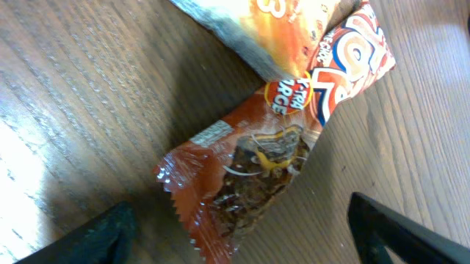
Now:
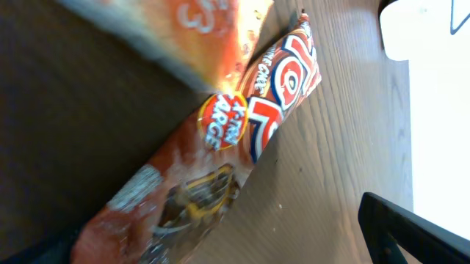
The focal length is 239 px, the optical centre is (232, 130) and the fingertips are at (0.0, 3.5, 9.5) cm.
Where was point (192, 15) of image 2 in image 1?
[268, 1]
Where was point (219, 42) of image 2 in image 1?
[289, 26]
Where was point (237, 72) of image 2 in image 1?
[305, 56]
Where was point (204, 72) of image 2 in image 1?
[274, 51]
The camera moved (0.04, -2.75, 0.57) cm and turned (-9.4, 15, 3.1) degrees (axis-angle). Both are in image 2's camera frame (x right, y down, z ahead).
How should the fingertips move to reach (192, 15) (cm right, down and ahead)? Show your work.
Same point in image 1: (268, 1)
Lens distortion: small
Without the rotation = (268, 1) rotated by (9.4, -15, -3.1) degrees = (196, -55)
Shift in y = -55 - 15 = -70 px
Pixels from centre = -55 - 130 = -185 px
Depth = (focal length × move down - pixels from centre × move ahead) / shift = (239 × (-2.75) - (-185) × 0.57) / (-70) = (-657.25 - (-105.45)) / (-70) = -551.8 / (-70) = 7.9 cm
Right of the camera = (x - centre x) × depth / focal length = (192 - 232) × 7.9 / 239 = -1.3 cm
Down from the camera = (y - centre y) × depth / focal length = (15 - 130) × 7.9 / 239 = -3.8 cm
Offset = (right, down, depth) - fingertips = (-1.3, -3.8, 7.9) - (0.0, 3.5, 9.5) = (-1.3, -7.3, -1.6) cm
If I closed now, would that point be between the fingertips? no
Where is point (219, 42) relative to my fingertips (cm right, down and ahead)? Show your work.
Same point in image 1: (289, 26)
Lens distortion: small
Without the rotation = (289, 26) rotated by (9.4, -15, -3.1) degrees = (220, -23)
Shift in y = -23 - 42 = -65 px
Pixels from centre = -23 - 130 = -153 px
Depth = (focal length × move down - pixels from centre × move ahead) / shift = (239 × (-2.75) - (-153) × 0.57) / (-65) = (-657.25 - (-87.21)) / (-65) = -570.04 / (-65) = 8.8 cm
Right of the camera = (x - centre x) × depth / focal length = (219 - 232) × 8.8 / 239 = -0.5 cm
Down from the camera = (y - centre y) × depth / focal length = (42 - 130) × 8.8 / 239 = -3.2 cm
Offset = (right, down, depth) - fingertips = (-0.5, -3.2, 8.8) - (0.0, 3.5, 9.5) = (-0.5, -6.7, -0.7) cm
If I closed now, would that point be between the fingertips? no
